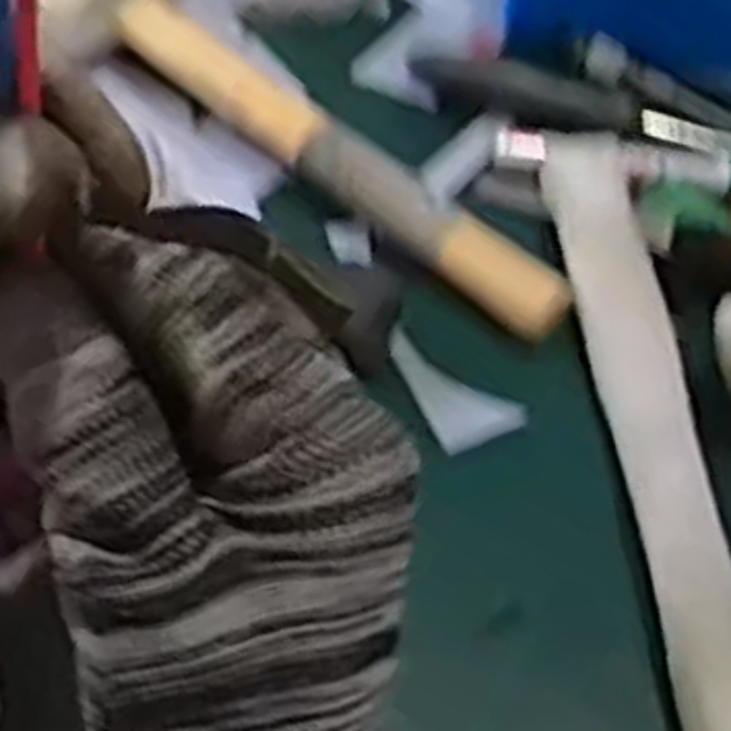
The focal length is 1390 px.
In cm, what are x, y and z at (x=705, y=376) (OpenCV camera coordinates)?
(13.1, 0.4, 54.1)

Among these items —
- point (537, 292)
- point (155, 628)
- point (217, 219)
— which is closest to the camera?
point (155, 628)

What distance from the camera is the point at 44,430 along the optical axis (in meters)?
0.22

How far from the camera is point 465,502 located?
1.602 feet

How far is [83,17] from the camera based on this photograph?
630 mm

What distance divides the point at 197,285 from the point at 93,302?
1.8 cm

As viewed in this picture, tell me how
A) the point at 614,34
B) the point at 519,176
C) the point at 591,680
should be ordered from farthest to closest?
the point at 614,34
the point at 519,176
the point at 591,680

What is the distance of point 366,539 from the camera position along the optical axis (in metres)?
0.23

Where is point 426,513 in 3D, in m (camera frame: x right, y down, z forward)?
(0.021, 0.052, 0.493)

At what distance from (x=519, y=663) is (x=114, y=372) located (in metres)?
0.26

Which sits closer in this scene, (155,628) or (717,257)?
(155,628)

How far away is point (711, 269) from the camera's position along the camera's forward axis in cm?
55.2

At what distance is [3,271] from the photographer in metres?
0.22

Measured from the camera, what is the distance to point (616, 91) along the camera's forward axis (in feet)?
2.11

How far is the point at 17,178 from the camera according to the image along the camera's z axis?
0.638 feet

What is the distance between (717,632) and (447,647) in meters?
0.09

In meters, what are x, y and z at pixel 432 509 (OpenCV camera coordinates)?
(0.024, 0.051, 0.493)

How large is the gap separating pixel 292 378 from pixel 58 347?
0.04 m

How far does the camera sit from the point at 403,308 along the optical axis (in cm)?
54.0

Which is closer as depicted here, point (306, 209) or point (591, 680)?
point (591, 680)

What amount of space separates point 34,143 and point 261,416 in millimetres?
58

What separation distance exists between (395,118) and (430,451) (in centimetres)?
18.9

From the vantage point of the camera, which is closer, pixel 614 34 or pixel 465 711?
pixel 465 711
